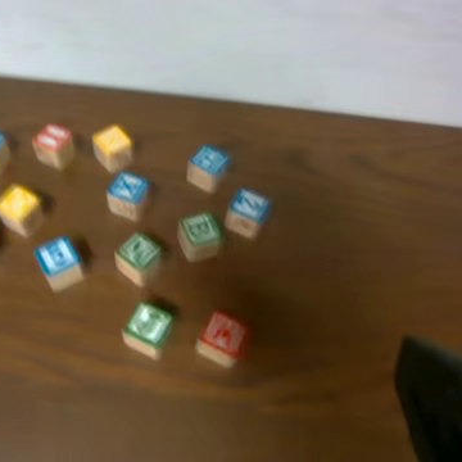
[request] Zoomed in at the bottom of this image and scrolling up, which of the yellow cube seen at 17,204 or the B-sided cube seen at 145,333 comes into view first? Answer in JSON.
[reply] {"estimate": "the B-sided cube"}
[request] If the robot turned its wrist camera as little as possible so that the B-sided cube seen at 145,333 just slipped out of view, would it turn left or right? Answer in JSON.
[reply] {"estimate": "right"}
[request] If the yellow cube seen at 17,204 were pushed sideways until it fit snugly against the B-sided cube seen at 145,333, which way would it travel in the photo, right or left? Answer in JSON.
[reply] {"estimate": "right"}
[request] To drag the yellow cube seen at 17,204 away from the centre of the photo, which way should it be pulled, right or left? Answer in JSON.
[reply] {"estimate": "left"}
